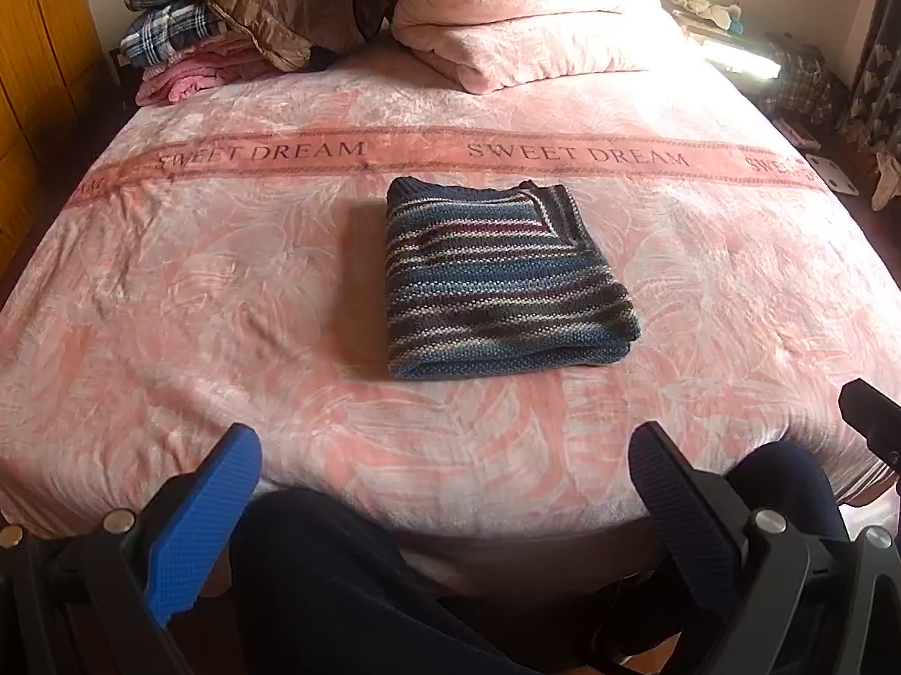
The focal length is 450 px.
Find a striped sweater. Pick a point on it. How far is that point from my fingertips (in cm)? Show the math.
Where the fingertips would meet: at (443, 423), depth ~ 13.1 cm
Striped sweater: at (497, 281), depth ~ 46.2 cm
Forward = object depth - fingertip depth = 46.2 - 13.1 = 33.1 cm
Right of the fingertips ~ 5.5 cm
Down from the fingertips ~ -5.9 cm
Distance = sqrt(forward**2 + right**2 + down**2) = sqrt(33.1**2 + 5.5**2 + (-5.9)**2) = 34.1 cm
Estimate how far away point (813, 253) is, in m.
0.596
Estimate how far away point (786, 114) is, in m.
1.810
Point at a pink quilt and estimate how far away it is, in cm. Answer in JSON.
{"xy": [207, 284], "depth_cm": 52.4}
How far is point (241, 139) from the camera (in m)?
0.739
